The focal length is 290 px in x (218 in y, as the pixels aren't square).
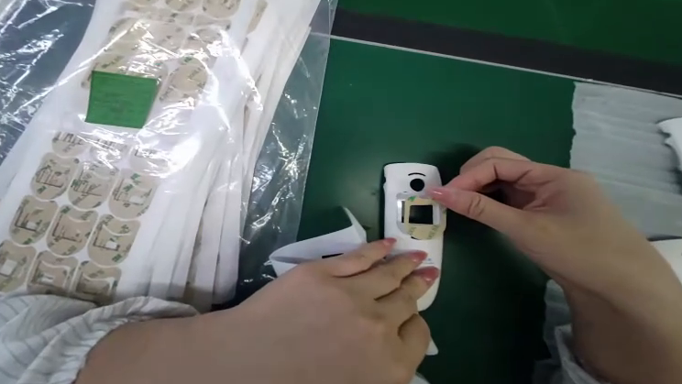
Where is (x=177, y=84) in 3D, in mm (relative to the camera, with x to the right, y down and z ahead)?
(-118, -102, 176)

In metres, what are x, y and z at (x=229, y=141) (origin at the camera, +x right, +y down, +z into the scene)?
(-0.082, -0.048, 0.198)

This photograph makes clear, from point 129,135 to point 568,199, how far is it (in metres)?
0.273

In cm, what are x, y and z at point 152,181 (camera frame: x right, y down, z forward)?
(-13.1, -0.8, 18.5)

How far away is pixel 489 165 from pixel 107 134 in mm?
268

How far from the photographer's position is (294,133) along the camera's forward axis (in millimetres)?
221

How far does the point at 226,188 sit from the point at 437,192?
0.146 metres

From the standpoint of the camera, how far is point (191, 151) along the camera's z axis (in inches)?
7.44

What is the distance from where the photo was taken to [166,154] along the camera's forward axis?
0.605 feet

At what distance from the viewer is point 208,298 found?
21.9 cm

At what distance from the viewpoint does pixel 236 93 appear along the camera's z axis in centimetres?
18.9

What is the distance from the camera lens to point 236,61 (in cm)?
18.1

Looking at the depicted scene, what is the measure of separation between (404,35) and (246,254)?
270 millimetres

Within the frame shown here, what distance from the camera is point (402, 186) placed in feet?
0.761

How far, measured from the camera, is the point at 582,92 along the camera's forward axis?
10.07 inches

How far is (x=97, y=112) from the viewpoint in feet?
0.552

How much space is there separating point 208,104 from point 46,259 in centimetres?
18.0
